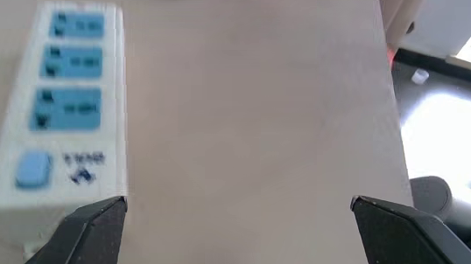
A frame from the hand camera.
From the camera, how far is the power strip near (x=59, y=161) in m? 0.149
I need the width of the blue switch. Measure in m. 0.013
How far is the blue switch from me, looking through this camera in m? 0.144
